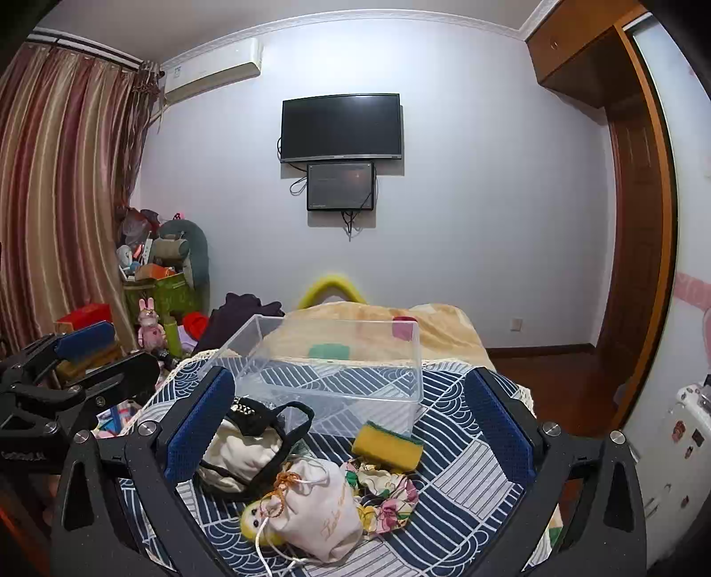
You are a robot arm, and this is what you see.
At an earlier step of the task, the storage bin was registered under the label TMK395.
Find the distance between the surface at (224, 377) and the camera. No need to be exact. 0.1m
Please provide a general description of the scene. The photo shows a room with pale walls, striped curtains, a wall-mounted air conditioner and a dark screen. In the foreground, a transparent bin, small fabric pouches, a sponge and other small items rest on a blue and white patterned cloth. Two dark gripper jaws with blue pads frame the view.
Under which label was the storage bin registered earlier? TMK395
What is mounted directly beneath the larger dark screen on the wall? A smaller dark, screen-like panel is mounted directly beneath it.
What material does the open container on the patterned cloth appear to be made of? It appears to be made of clear plastic.
